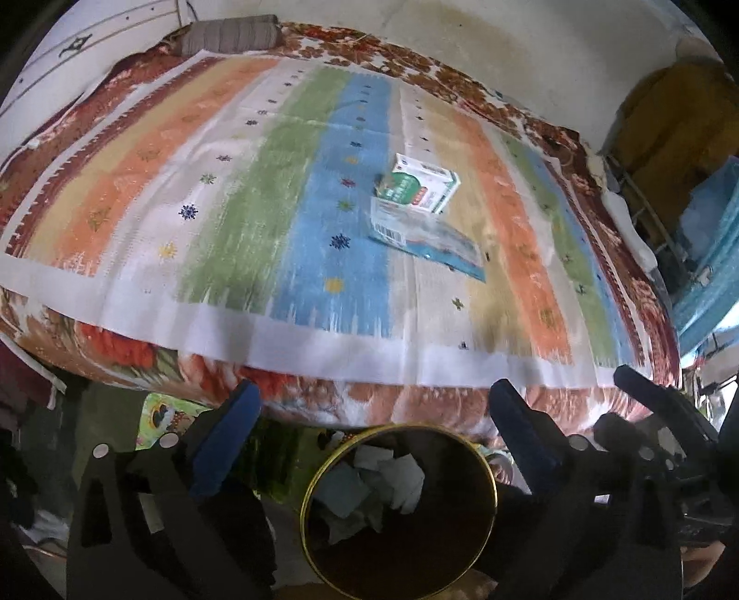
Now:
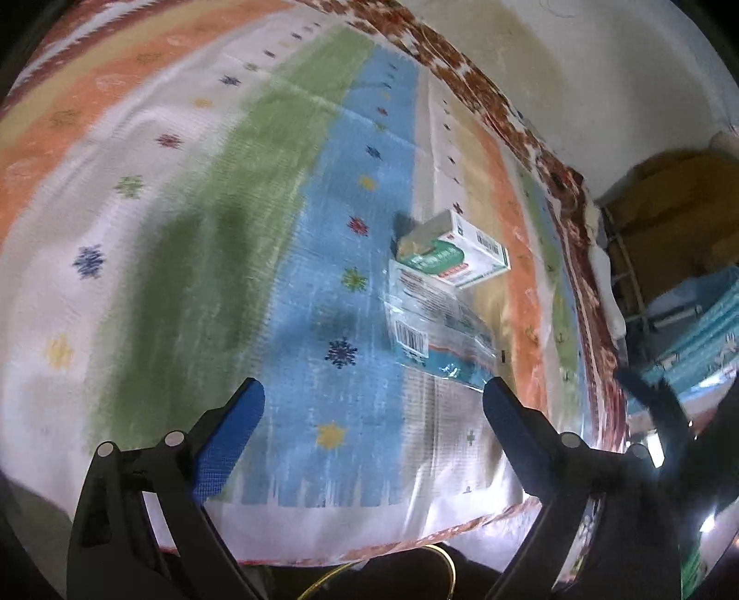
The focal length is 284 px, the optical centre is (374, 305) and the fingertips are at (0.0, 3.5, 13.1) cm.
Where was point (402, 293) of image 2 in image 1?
[380, 211]
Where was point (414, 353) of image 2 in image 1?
[392, 242]
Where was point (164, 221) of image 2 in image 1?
[230, 191]
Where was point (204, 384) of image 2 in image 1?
[256, 254]
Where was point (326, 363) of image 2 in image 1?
[330, 246]
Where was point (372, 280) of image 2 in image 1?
[359, 205]
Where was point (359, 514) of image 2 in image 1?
[357, 341]
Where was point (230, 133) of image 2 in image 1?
[259, 149]
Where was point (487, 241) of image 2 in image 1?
[432, 167]
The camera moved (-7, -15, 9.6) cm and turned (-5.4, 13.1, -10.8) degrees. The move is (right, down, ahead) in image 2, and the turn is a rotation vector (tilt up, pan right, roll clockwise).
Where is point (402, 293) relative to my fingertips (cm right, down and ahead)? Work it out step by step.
In image 1: (380, 211)
Lens distortion: small
Corrected for the turn = (380, 211) rotated by (5.4, -13.1, 10.8) degrees = (335, 175)
Parallax in y = 175 - 293 = -118 px
Pixels from centre = 175 - 305 = -130 px
Depth = (focal length * move down - pixels from centre * move ahead) / parallax = (284 * (-15) - (-130) * 9.6) / (-118) = (-4260 - (-1248)) / (-118) = -3012 / (-118) = 25.5 cm
Right of the camera = (x - centre x) * depth / focal length = (402 - 374) * 25.5 / 284 = 2.5 cm
Down from the camera = (y - centre y) * depth / focal length = (293 - 305) * 25.5 / 284 = -1.1 cm
Offset = (right, down, depth) - fingertips = (2.5, -1.1, 25.5) - (0.0, 3.5, 13.1) = (2.5, -4.6, 12.4) cm
Between the fingers? no
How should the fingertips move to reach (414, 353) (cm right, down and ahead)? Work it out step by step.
In image 1: (392, 242)
Lens distortion: small
Corrected for the turn = (392, 242) rotated by (5.4, -13.1, 10.8) degrees = (341, 211)
Parallax in y = 211 - 353 = -142 px
Pixels from centre = 211 - 305 = -94 px
Depth = (focal length * move down - pixels from centre * move ahead) / parallax = (284 * (-15) - (-94) * 9.6) / (-142) = (-4260 - (-902.4)) / (-142) = -3357.6 / (-142) = 23.6 cm
Right of the camera = (x - centre x) * depth / focal length = (414 - 374) * 23.6 / 284 = 3.3 cm
Down from the camera = (y - centre y) * depth / focal length = (353 - 305) * 23.6 / 284 = 4.0 cm
Offset = (right, down, depth) - fingertips = (3.3, 4.0, 23.6) - (0.0, 3.5, 13.1) = (3.3, 0.5, 10.5) cm
Between the fingers? no
